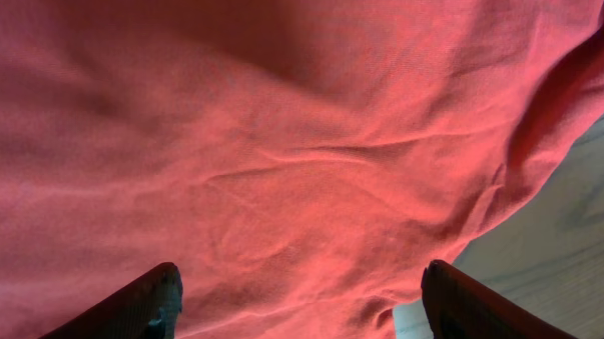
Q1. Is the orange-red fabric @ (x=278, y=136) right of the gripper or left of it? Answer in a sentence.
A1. To reach the orange-red fabric @ (x=278, y=136), the hand has to go left.

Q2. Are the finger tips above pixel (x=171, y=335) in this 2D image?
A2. Yes.

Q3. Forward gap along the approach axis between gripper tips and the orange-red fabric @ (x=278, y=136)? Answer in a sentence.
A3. The remaining forward travel before the fingers are even with the orange-red fabric @ (x=278, y=136) is 0.073 meters.

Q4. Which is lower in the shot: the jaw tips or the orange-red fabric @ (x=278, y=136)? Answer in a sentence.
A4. The jaw tips are lower in the shot.

